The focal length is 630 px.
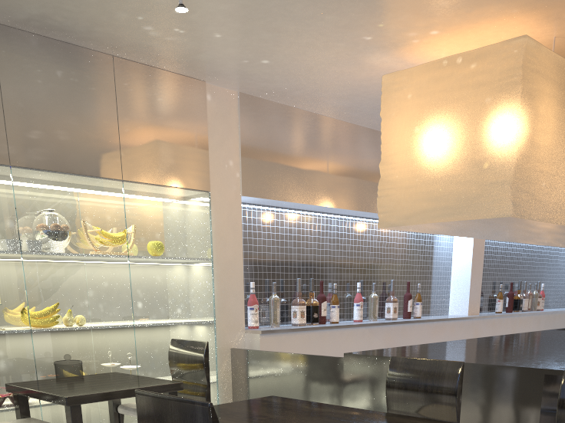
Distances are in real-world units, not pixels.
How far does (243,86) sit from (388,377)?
1.33m

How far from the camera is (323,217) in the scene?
3039 millimetres

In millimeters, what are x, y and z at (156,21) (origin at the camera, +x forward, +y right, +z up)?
(1967, -320, 443)

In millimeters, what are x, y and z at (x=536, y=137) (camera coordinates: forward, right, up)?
(1932, 684, 181)

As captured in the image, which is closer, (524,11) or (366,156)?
(524,11)

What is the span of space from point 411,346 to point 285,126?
0.98m

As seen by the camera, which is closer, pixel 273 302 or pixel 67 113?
pixel 67 113

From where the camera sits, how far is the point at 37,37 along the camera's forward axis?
2.05 m

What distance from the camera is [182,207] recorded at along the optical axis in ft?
7.62

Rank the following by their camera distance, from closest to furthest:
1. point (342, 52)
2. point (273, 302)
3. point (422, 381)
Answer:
point (422, 381)
point (342, 52)
point (273, 302)

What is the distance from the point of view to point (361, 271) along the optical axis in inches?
126

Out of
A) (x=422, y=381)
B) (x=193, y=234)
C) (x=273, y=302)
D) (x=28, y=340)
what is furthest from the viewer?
(x=273, y=302)

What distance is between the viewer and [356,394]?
77.9 inches

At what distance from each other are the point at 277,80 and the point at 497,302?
227 cm

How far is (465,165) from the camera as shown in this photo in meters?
1.94

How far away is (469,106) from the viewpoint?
1.96 meters

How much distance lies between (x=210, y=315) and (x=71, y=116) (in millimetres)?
736

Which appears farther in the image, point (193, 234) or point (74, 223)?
point (193, 234)

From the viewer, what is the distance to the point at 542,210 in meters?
1.97

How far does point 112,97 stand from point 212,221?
49 cm

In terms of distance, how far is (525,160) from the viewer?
1883 mm

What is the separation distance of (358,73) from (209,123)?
0.52 metres

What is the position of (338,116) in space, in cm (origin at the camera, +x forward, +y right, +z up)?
(291, 23, 34)
